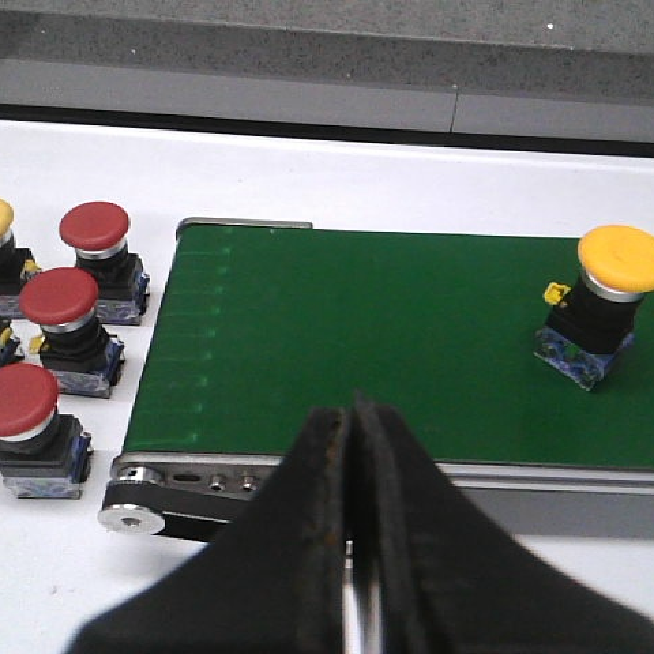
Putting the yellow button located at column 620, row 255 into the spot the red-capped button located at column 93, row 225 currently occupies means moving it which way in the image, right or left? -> left
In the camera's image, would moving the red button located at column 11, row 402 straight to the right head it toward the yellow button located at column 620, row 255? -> yes
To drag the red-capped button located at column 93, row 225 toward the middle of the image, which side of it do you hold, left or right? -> right
